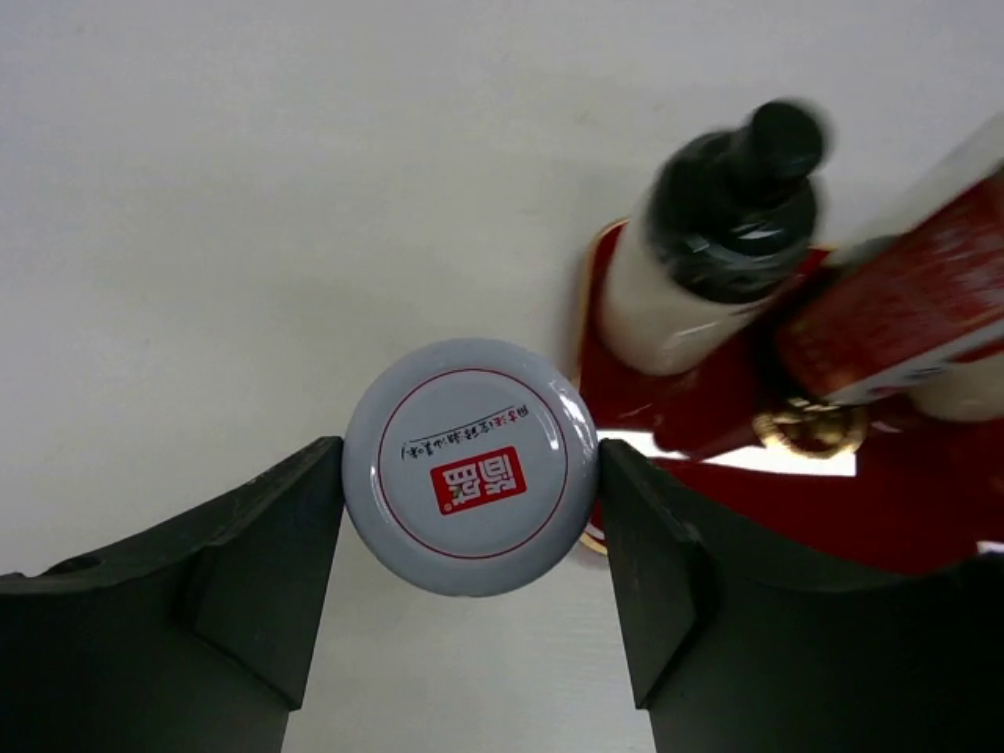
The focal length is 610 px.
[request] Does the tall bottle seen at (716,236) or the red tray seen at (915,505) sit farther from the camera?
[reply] The red tray.
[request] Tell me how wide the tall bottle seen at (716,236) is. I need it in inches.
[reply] 2.2 inches.
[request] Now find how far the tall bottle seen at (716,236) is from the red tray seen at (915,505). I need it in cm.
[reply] 19.0 centimeters.
